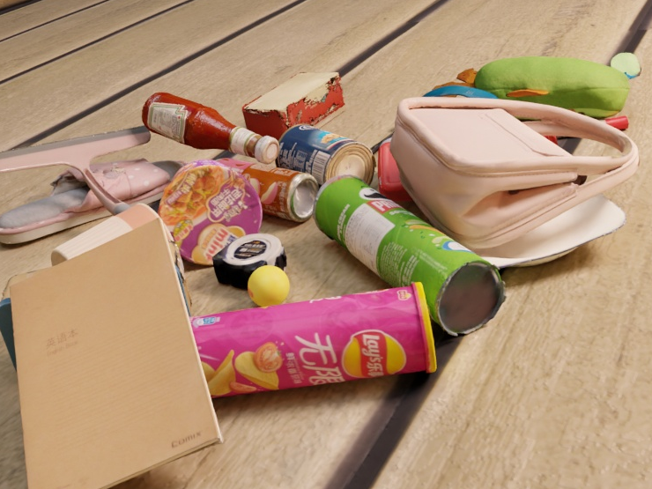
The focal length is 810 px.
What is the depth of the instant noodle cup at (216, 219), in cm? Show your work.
Endpoints: (210, 160), (210, 265)
Actual size ≈ 11.8 cm
Apparent size = 265 - 160 = 105 px
Distance = focal length × actual size / apparent size = 810 × 11.8 / 105 = 91.0 cm
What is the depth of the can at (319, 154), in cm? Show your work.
Endpoints: (279, 141), (373, 172)
Actual size ≈ 12.0 cm
Apparent size = √((373 - 279)² + (172 - 141)²) = 99 px
Distance = focal length × actual size / apparent size = 810 × 12.0 / 99 = 98.2 cm
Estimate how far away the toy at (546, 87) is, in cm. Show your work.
Endpoints: (424, 95), (629, 87)
Actual size ≈ 26.8 cm
Apparent size = √((629 - 424)² + (95 - 87)²) = 205 px
Distance = focal length × actual size / apparent size = 810 × 26.8 / 205 = 105.9 cm
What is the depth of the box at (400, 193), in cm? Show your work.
Endpoints: (377, 145), (557, 141)
Actual size ≈ 21.0 cm
Apparent size = √((557 - 377)² + (145 - 141)²) = 180 px
Distance = focal length × actual size / apparent size = 810 × 21.0 / 180 = 94.5 cm
